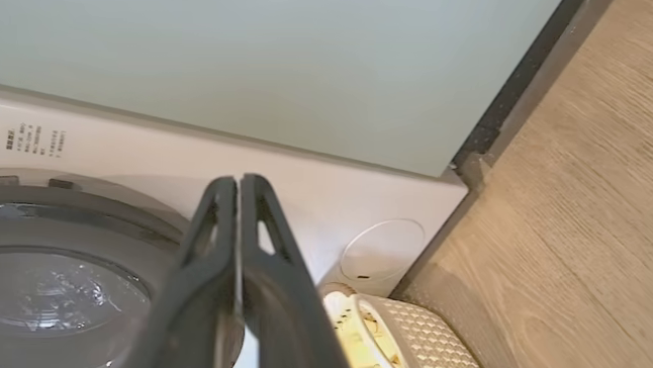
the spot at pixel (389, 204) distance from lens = 58.6 centimeters
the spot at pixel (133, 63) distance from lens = 37.3 centimeters
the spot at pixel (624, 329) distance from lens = 48.7 centimeters
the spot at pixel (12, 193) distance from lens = 37.4 centimeters
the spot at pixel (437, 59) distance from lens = 47.7 centimeters
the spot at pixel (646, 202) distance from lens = 48.6 centimeters
